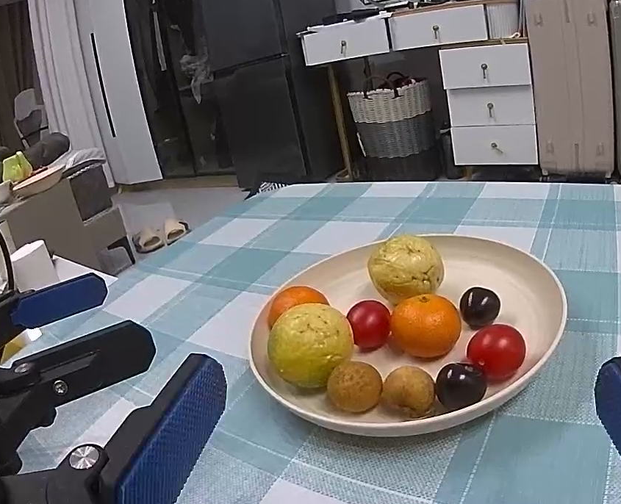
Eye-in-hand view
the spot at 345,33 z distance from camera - 1951 mm
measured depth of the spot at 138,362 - 143 mm
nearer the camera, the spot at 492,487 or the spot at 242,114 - the spot at 492,487
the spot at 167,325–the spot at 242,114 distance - 2150 mm
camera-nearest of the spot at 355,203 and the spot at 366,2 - the spot at 355,203
